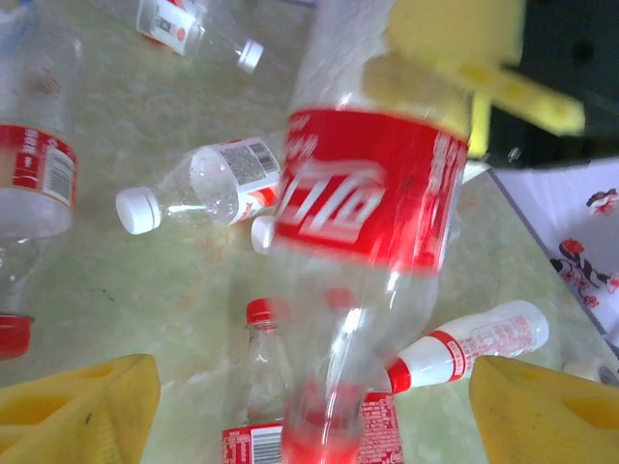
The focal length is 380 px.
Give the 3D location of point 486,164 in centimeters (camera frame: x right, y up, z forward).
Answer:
(8.2, 3.1, 17.6)

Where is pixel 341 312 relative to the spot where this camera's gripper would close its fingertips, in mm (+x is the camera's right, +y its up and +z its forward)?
(9, 5, 21)

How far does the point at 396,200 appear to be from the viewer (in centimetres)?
11.3

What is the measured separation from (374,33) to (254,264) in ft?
0.785

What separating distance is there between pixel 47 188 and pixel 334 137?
0.616ft

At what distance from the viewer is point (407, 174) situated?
0.373 feet

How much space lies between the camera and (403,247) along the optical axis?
0.374 ft

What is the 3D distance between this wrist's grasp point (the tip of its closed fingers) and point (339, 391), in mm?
34

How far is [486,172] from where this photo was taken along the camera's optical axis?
64.1 centimetres

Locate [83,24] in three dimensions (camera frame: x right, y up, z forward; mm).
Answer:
(-217, 199, 362)

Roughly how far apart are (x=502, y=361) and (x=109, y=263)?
26.3cm

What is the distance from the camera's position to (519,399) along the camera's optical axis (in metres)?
0.073

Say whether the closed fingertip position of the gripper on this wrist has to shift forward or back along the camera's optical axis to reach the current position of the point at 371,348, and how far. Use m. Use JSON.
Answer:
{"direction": "forward", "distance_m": 0.024}

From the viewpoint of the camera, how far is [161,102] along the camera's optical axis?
364mm

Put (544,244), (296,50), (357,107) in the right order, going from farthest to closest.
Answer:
(544,244) > (296,50) > (357,107)

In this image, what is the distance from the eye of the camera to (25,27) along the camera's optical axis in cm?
32.7

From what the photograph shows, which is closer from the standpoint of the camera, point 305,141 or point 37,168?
point 305,141

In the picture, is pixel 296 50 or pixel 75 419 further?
pixel 296 50

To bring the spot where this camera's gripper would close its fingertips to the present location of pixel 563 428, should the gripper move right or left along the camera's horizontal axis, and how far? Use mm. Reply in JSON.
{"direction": "right", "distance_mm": 40}

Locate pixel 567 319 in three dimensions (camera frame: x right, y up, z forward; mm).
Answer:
(375, -128, 547)

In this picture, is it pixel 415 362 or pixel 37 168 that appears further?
pixel 415 362

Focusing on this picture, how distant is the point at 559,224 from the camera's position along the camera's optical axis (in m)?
0.630

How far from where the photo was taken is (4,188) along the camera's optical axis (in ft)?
0.666

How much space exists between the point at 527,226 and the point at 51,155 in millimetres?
675

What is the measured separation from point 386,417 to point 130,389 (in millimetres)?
211

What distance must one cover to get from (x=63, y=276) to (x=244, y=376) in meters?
0.142

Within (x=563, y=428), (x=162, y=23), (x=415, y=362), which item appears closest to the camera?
(x=563, y=428)
